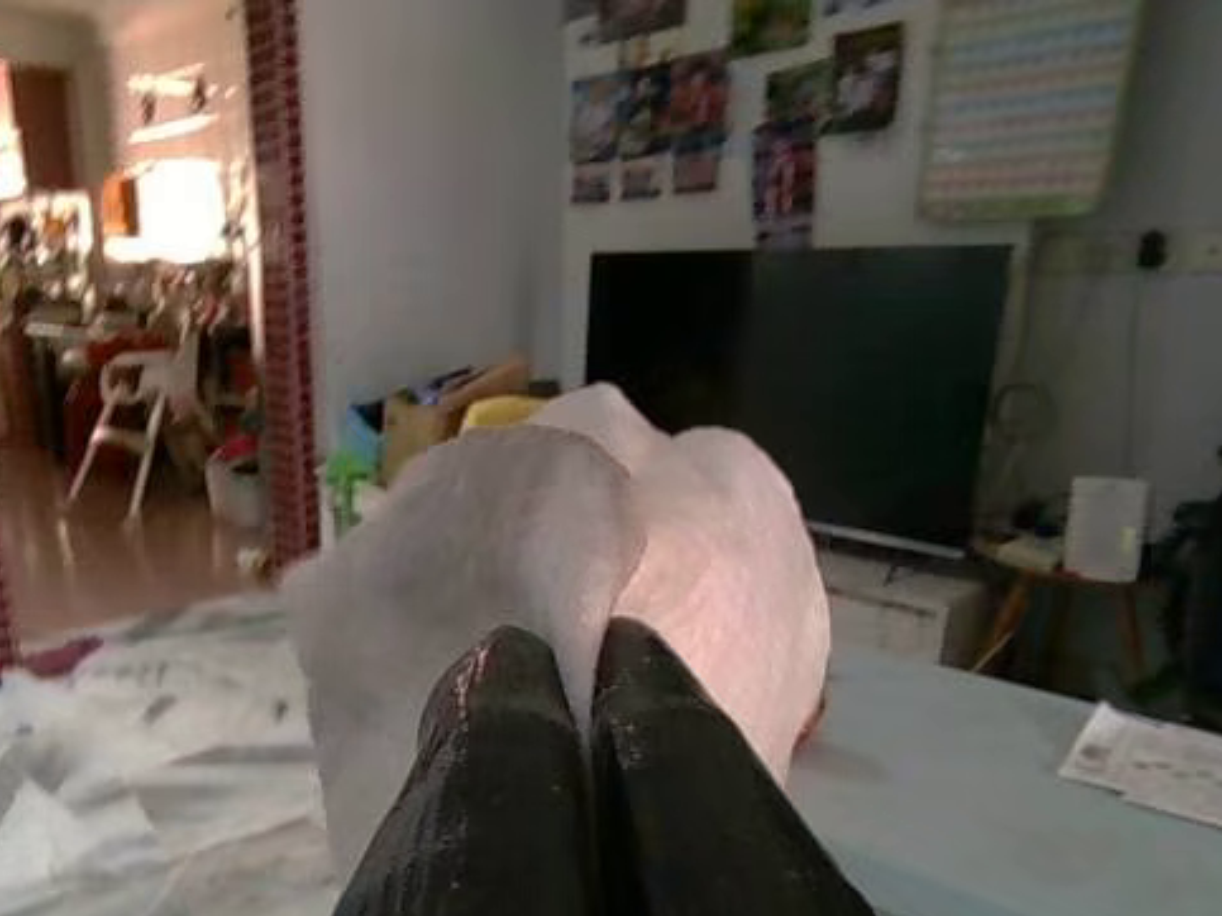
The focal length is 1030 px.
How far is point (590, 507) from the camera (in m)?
0.105
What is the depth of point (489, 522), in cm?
11.2
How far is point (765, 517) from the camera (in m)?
0.137
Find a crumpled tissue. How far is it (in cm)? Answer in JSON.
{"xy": [532, 570], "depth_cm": 10.0}
